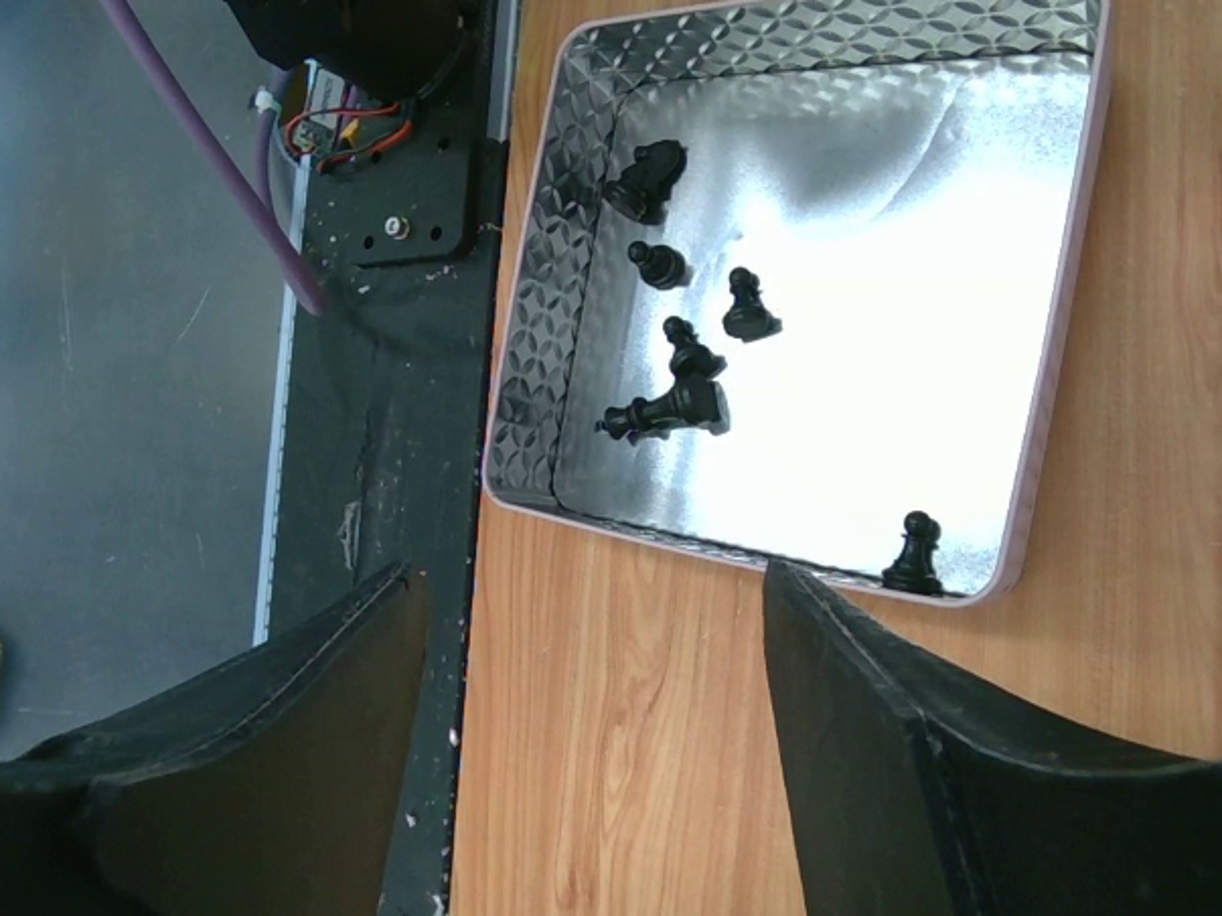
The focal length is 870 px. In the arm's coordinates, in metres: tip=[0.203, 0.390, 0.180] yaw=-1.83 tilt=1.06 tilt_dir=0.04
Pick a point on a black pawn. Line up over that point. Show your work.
Black pawn: pixel (908, 576)
Where the gripper would land: (810, 581)
Gap right in the picture ~ 0.033 m
Gap up in the picture ~ 0.003 m
Picture right, in the arm's axes = (cos(yaw), sin(yaw)) = (cos(-1.83), sin(-1.83)) = (-0.256, -0.967)
Picture up, in the arm's axes = (-sin(yaw), cos(yaw)) = (0.967, -0.256)
Move = gap right * picture right + gap up * picture up = 0.033 * (-0.256, -0.967) + 0.003 * (0.967, -0.256) = (-0.006, -0.033) m
Goal = tip + move = (0.203, 0.390) + (-0.006, -0.033) = (0.197, 0.357) m
Length of the move = sqrt((-0.006)**2 + (-0.033)**2) = 0.034 m
Lined up to begin with (within 0.02 m)? 0.034 >= 0.02, so no
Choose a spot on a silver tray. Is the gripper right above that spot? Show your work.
Silver tray: pixel (884, 126)
Where the gripper would land: (810, 581)
Gap right in the picture ~ 0.032 m
Gap up in the picture ~ 0.152 m
Picture right, in the arm's axes = (cos(yaw), sin(yaw)) = (cos(-1.83), sin(-1.83)) = (-0.256, -0.967)
Picture up, in the arm's axes = (-sin(yaw), cos(yaw)) = (0.967, -0.256)
Move = gap right * picture right + gap up * picture up = 0.032 * (-0.256, -0.967) + 0.152 * (0.967, -0.256) = (0.139, -0.070) m
Goal = tip + move = (0.203, 0.390) + (0.139, -0.070) = (0.342, 0.320) m
Length of the move = sqrt(0.139**2 + (-0.070)**2) = 0.156 m
Lined up (within 0.02 m)? 0.156 >= 0.02, so no
